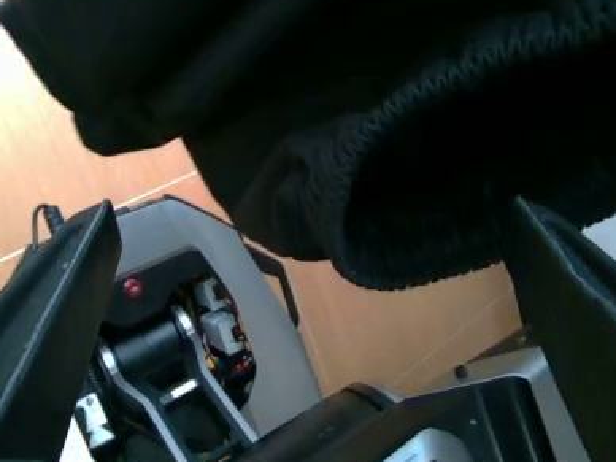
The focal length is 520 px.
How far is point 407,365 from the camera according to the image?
65.33 inches

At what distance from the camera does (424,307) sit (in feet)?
5.48

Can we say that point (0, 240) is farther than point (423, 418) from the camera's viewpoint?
Yes

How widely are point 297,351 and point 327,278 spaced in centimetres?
37.3

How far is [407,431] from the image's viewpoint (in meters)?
0.38

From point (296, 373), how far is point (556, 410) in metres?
0.71

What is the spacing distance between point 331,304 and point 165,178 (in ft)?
1.90

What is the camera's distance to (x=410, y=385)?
1.67 m

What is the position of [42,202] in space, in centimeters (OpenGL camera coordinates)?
(-53.8, 5.8, -100.7)

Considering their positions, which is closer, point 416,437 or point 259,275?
point 416,437

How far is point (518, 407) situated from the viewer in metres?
0.41

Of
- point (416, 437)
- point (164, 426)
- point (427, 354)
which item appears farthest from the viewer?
point (427, 354)

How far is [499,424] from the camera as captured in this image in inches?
16.20

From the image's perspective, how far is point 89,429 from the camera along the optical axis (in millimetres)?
874

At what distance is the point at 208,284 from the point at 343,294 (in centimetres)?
51.7

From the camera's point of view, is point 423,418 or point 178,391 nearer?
point 423,418

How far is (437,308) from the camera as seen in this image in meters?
1.71

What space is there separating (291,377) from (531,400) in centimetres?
71.1

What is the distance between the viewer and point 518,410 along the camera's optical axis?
408 millimetres

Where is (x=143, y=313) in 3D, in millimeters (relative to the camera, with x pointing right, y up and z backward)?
(-292, -146, -893)

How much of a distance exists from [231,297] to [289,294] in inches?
5.74

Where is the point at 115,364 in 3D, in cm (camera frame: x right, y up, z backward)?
(-34.8, -23.9, -90.0)

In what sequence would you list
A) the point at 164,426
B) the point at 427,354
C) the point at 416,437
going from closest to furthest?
the point at 416,437 < the point at 164,426 < the point at 427,354
